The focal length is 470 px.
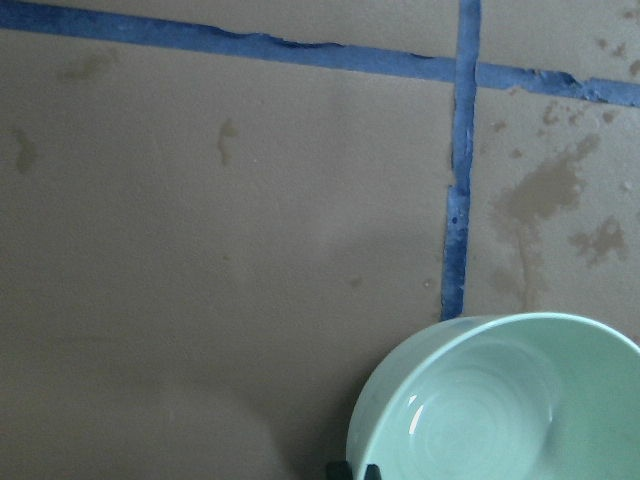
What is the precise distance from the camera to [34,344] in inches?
6.43

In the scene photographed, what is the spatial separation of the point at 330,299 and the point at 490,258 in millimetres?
70

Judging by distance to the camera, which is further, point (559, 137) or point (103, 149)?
point (559, 137)

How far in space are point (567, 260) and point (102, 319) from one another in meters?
0.19

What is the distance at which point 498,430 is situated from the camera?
192mm

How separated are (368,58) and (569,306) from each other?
0.14 meters

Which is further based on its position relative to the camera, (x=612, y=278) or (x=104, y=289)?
(x=612, y=278)

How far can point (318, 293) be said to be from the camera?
0.596 ft

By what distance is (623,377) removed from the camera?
0.17 meters

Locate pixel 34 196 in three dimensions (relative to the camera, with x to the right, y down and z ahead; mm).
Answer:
(-100, -16, 162)

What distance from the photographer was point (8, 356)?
0.16 meters

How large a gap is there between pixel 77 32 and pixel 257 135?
7.1 cm

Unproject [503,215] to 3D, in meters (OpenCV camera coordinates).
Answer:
(0.077, -0.011, 0.195)

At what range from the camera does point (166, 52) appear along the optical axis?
16.8cm

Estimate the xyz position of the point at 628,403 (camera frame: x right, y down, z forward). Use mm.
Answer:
(115, 60, 173)

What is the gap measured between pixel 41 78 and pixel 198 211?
7.0cm

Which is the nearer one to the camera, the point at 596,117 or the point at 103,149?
the point at 103,149

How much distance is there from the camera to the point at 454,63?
7.42 inches

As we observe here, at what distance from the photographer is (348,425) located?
0.609ft

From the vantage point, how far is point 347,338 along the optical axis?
18.5 cm

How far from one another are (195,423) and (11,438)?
0.208ft
